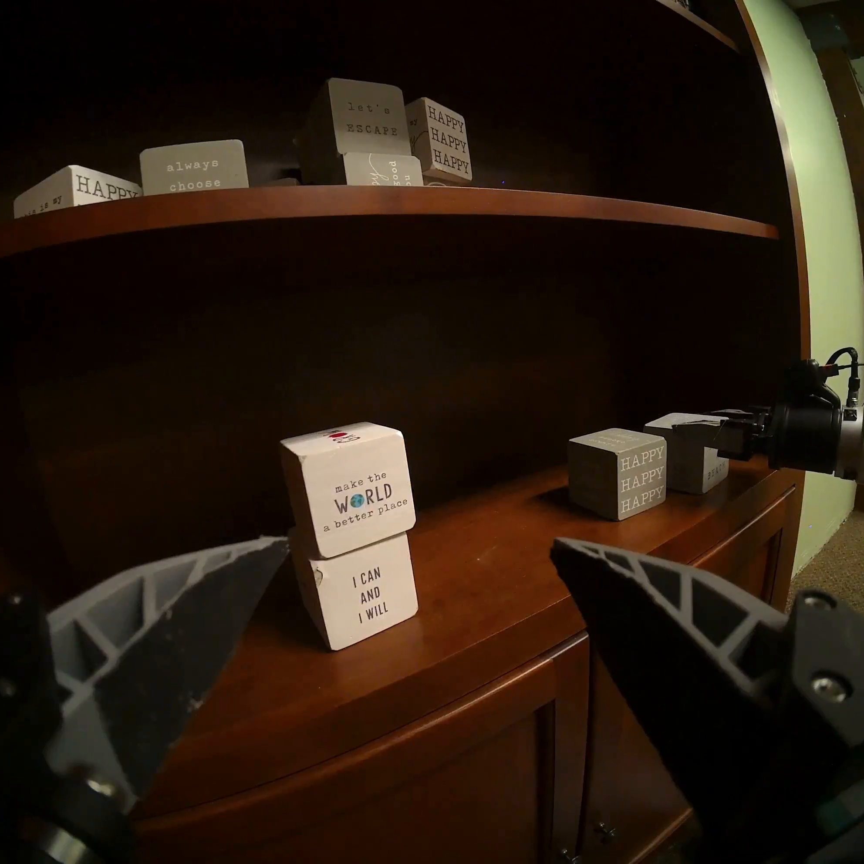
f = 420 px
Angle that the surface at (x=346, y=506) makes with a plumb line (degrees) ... 1°
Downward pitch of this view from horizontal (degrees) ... 12°
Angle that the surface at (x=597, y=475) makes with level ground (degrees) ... 89°
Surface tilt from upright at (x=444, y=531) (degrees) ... 90°
